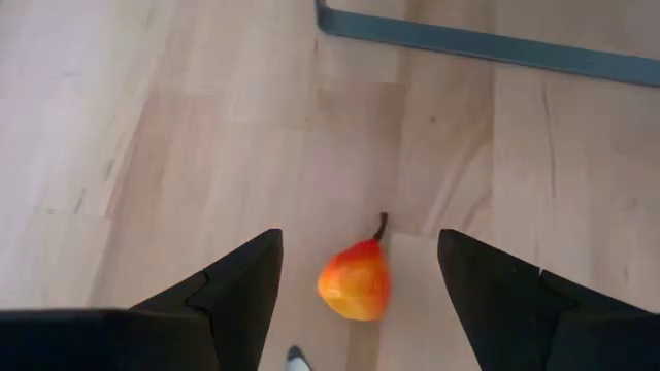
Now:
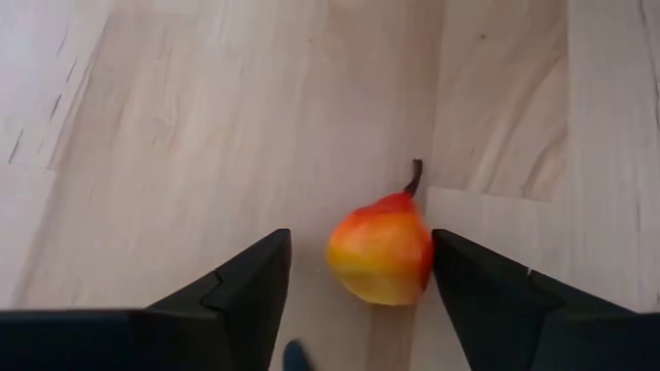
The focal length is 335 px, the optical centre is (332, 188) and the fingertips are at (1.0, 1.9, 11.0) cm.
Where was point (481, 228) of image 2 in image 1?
[428, 263]
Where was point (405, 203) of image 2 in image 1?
[370, 251]
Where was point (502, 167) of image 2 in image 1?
[444, 218]
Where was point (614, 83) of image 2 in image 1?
[524, 158]
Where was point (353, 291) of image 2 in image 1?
[336, 310]
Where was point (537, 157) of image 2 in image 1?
[469, 211]
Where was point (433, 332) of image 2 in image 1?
[394, 339]
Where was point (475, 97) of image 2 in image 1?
[427, 165]
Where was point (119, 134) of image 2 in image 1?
[159, 191]
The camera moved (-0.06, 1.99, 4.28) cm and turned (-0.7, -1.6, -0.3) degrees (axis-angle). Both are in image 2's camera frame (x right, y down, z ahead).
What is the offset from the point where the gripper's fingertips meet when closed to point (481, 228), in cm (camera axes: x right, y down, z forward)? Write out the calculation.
Match in image 1: (428, 263)
Lens distortion: small
Corrected for the turn = (428, 263) rotated by (0.7, 1.6, 0.3) degrees = (438, 260)
Shift in x = 438 - 481 = -43 px
Pixels from centre = 438 - 332 = 106 px
Depth = (focal length · move right - pixels from centre · move ahead) / shift = (335 · (-0.06) - 106 · 4.28) / (-43) = (-20.1 - 453.68) / (-43) = -473.78 / (-43) = 11.0 cm
Right of the camera = (x - centre x) · depth / focal length = (481 - 332) · 11.0 / 335 = 4.9 cm
Down from the camera = (y - centre y) · depth / focal length = (228 - 188) · 11.0 / 335 = 1.3 cm
Offset = (right, down, depth) - fingertips = (4.9, 1.3, 11.0) - (1.0, 1.9, 11.0) = (3.9, -0.6, 0.0) cm
Between the fingers? maybe
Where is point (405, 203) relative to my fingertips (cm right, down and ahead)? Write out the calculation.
Match in image 1: (370, 251)
Lens distortion: small
Corrected for the turn = (370, 251) rotated by (0.7, 1.6, 0.3) degrees = (379, 247)
Shift in y = 247 - 203 = 44 px
Pixels from centre = 247 - 188 = 59 px
Depth = (focal length · move down - pixels from centre · move ahead) / shift = (335 · 1.99 - 59 · 4.28) / 44 = (666.65 - 252.52) / 44 = 414.13 / 44 = 9.4 cm
Right of the camera = (x - centre x) · depth / focal length = (405 - 332) · 9.4 / 335 = 2.0 cm
Down from the camera = (y - centre y) · depth / focal length = (203 - 188) · 9.4 / 335 = 0.4 cm
Offset = (right, down, depth) - fingertips = (2.0, 0.4, 9.4) - (1.0, 1.9, 11.0) = (1.0, -1.5, -1.6) cm
Between the fingers? no
